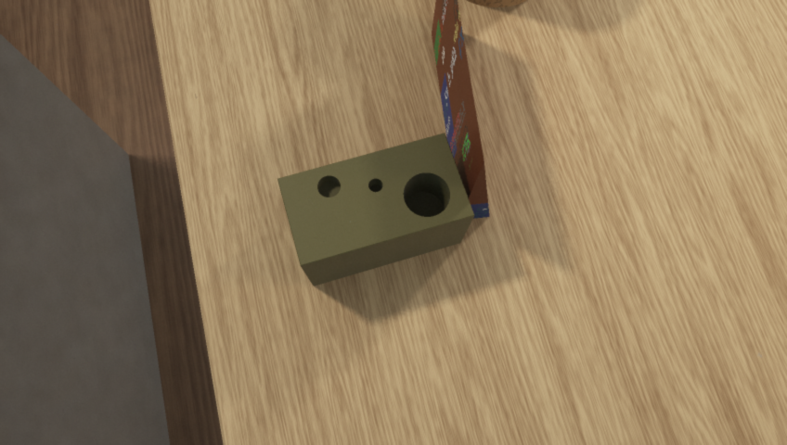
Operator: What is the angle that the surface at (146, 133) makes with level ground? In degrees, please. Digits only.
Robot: 0
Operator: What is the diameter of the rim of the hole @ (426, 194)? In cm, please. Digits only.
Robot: 2.8
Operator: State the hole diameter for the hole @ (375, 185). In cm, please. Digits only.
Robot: 0.9
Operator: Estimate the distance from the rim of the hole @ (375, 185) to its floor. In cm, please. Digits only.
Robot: 1.1
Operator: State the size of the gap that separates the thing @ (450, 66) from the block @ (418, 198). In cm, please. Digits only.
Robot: 0.4
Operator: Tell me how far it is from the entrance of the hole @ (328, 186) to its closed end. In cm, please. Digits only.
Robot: 1.0
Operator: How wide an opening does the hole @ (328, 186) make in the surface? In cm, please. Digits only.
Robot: 1.4
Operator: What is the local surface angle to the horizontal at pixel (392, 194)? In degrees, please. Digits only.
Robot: 0
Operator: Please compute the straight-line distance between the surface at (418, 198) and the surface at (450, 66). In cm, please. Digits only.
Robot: 9.0
